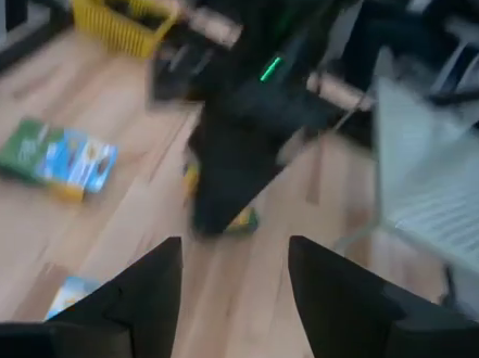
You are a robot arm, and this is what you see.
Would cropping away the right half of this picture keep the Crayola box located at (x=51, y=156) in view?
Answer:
yes
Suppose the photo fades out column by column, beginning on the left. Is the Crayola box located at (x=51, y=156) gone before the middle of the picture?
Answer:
yes
